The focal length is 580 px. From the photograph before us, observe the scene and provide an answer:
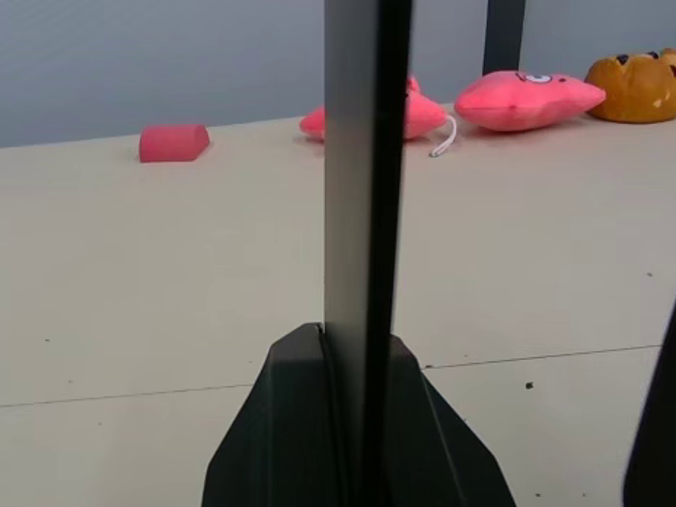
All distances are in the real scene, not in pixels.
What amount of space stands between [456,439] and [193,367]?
18.0 cm

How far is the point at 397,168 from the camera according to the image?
5.4 centimetres

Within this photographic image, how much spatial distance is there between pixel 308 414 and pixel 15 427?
18.4cm

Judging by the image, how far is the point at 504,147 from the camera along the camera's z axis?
456 mm

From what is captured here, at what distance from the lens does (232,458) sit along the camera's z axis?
6.6 centimetres

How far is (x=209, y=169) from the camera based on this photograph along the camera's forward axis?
1.493 feet

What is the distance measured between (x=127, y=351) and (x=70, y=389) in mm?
29

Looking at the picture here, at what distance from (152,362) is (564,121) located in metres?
0.41

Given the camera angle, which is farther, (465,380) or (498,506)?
(465,380)

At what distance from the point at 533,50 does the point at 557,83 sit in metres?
0.26

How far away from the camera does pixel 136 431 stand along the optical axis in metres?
0.20

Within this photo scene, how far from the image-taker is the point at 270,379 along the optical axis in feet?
0.25

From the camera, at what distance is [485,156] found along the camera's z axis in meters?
0.44

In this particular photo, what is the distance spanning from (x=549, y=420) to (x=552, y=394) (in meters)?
0.01

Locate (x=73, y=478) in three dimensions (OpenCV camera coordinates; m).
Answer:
(-0.089, 0.075, 0.180)

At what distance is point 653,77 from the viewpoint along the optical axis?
0.48 m

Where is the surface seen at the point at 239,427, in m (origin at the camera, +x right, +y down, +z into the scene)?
(-0.012, 0.022, 0.070)

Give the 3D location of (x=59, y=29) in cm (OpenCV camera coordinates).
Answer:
(-30.1, -24.2, 60.2)

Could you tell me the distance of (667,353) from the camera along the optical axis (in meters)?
0.07
